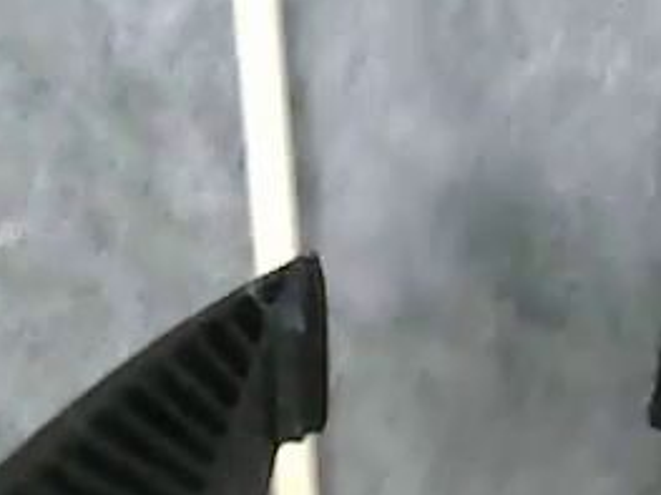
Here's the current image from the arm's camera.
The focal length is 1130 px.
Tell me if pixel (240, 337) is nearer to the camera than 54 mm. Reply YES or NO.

NO

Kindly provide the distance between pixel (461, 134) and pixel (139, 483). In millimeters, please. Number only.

79

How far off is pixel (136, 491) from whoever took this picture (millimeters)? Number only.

98

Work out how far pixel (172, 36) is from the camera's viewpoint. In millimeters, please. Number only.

155

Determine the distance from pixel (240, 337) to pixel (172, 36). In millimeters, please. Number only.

54

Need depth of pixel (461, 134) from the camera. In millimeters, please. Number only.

161

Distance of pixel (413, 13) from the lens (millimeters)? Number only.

156

